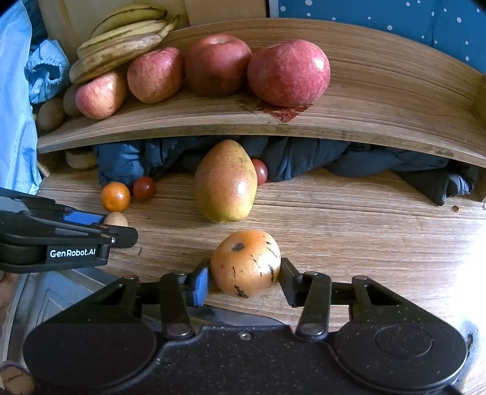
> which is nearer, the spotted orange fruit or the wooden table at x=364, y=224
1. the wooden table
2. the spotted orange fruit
2
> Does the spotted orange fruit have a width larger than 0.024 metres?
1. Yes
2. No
1
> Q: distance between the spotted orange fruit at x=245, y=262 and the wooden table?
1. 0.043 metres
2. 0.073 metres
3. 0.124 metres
3
